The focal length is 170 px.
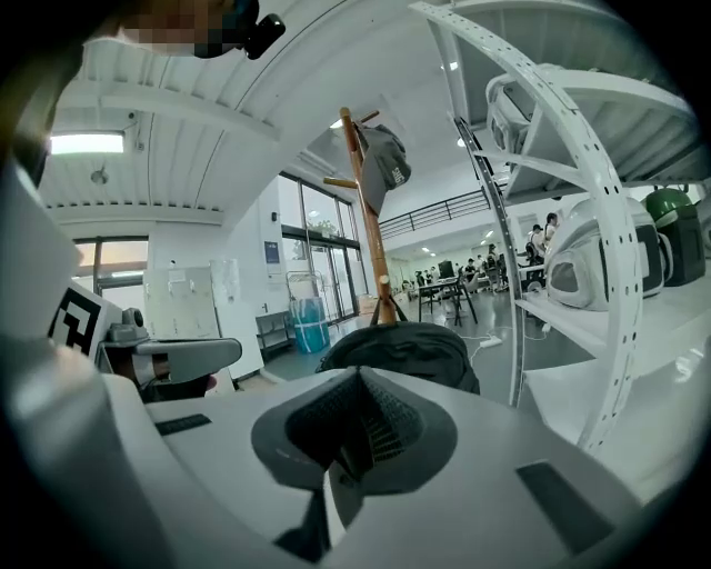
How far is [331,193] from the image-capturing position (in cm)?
550.2

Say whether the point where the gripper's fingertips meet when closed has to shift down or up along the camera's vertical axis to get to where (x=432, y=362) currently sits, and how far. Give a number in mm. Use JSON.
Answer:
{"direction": "down", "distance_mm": 75}

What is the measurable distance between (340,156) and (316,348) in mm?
5189

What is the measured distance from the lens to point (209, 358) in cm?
12.2

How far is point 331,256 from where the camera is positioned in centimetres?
500.1

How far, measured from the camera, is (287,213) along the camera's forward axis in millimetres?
3866

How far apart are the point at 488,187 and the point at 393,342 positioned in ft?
2.528

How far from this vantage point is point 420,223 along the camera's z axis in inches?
226.69

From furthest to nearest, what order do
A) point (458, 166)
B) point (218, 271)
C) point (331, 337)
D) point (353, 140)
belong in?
point (458, 166), point (331, 337), point (218, 271), point (353, 140)

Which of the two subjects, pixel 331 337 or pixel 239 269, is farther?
pixel 331 337

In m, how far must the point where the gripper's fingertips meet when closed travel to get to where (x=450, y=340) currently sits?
0.219

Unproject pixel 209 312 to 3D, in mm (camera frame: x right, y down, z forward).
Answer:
(-1967, 363, 1801)

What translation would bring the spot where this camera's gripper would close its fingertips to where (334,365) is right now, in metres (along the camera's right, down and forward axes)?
(-0.030, 0.079, 0.156)

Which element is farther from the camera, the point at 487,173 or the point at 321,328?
the point at 321,328

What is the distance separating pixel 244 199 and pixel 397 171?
2561 mm

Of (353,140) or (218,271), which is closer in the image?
(353,140)

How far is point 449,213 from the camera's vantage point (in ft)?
16.881

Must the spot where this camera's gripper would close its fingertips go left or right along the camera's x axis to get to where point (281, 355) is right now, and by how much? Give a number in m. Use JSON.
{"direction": "left", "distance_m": 1.330}

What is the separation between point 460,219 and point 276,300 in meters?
5.866

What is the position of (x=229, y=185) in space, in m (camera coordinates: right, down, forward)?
(-1.765, -1.391, 1.787)

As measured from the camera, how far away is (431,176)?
5.065m

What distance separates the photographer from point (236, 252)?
255.0cm

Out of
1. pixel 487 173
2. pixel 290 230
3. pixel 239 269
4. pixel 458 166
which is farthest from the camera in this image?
pixel 458 166

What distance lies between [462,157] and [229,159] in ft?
19.914

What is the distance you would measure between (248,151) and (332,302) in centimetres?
389.4

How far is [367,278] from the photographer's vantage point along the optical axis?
20.586 feet

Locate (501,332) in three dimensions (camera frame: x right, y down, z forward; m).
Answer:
(1.835, 0.601, 1.709)
